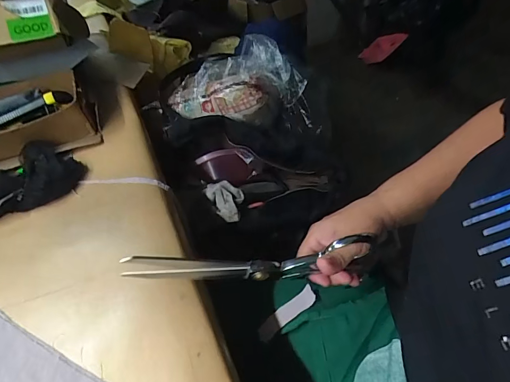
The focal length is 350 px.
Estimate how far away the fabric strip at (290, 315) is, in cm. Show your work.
Edge pixels: (259, 338), (313, 291)
Real size across the view: about 8.9 cm
Size in pixels = sqrt((313 - 259)^2 + (338 - 291)^2) = 72 px
Distance = focal length * real size / size in pixels = 350 * 8.9 / 72 = 43.3 cm
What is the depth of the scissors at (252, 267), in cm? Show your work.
Edge pixels: (120, 262), (374, 238)
Real size across the view: about 23.6 cm
Size in pixels = sqrt((374 - 120)^2 + (262 - 238)^2) = 255 px
Distance = focal length * real size / size in pixels = 350 * 23.6 / 255 = 32.4 cm
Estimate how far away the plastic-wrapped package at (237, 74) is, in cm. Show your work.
Edge pixels: (177, 113), (278, 45)
Real size across the view: about 21.1 cm
Size in pixels = sqrt((278 - 177)^2 + (113 - 45)^2) = 122 px
Distance = focal length * real size / size in pixels = 350 * 21.1 / 122 = 60.5 cm
